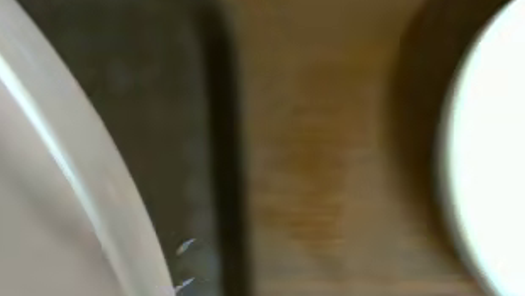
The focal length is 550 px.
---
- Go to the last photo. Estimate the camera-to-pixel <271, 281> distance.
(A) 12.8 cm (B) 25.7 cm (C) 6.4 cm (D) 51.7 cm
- (B)
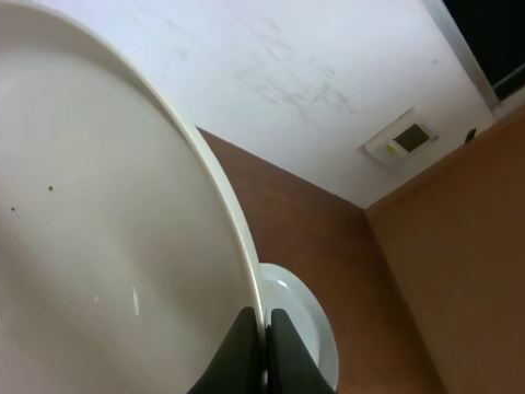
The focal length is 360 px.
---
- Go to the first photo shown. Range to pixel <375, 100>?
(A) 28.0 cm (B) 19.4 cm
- (A)
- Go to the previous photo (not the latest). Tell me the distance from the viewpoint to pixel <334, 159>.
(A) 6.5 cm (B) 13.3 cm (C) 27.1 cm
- (C)
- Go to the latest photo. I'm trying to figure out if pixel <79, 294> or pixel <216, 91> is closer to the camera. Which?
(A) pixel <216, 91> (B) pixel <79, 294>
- (B)
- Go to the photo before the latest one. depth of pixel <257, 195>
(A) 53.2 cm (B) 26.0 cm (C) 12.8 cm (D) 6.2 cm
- (B)
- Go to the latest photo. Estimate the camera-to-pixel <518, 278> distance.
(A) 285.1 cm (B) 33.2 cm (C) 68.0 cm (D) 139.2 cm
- (C)
